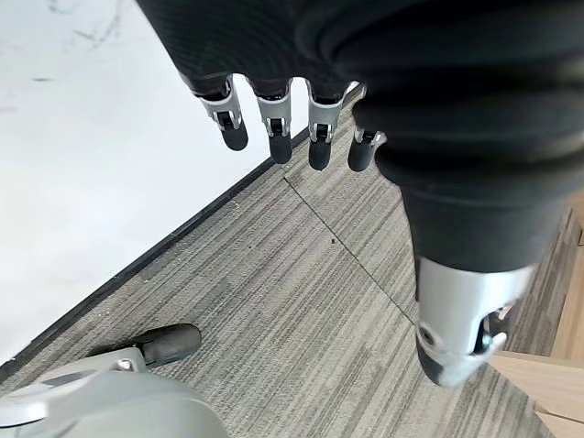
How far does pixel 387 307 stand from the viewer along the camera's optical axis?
0.749 meters

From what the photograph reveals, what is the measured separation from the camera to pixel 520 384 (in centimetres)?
77.0

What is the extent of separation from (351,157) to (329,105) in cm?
3.2

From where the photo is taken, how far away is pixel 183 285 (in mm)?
581

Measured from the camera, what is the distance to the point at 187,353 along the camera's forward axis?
0.540 meters

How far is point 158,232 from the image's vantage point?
1.848 ft

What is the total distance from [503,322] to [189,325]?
582mm

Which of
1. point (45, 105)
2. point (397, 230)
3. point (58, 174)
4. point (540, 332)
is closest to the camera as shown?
point (45, 105)

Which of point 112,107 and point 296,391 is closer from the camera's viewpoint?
point 112,107

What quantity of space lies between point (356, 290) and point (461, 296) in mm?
694

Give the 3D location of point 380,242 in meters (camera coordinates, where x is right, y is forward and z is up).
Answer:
(0.245, 0.790, -0.066)

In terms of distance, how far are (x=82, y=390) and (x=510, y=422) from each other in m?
1.142

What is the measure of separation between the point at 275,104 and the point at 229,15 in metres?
0.085

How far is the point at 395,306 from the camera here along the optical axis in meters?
0.758

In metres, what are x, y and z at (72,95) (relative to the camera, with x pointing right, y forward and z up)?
(-0.243, 0.334, 0.137)

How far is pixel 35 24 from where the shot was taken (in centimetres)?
27.9

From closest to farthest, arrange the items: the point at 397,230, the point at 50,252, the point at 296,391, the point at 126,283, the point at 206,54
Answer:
the point at 206,54 < the point at 50,252 < the point at 126,283 < the point at 296,391 < the point at 397,230

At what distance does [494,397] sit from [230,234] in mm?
920

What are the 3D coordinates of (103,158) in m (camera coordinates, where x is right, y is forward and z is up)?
(-0.253, 0.398, 0.081)

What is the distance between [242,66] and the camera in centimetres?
8.0

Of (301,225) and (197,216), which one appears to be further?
(301,225)

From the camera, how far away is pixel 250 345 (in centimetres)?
59.7

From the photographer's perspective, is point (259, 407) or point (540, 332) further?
point (540, 332)
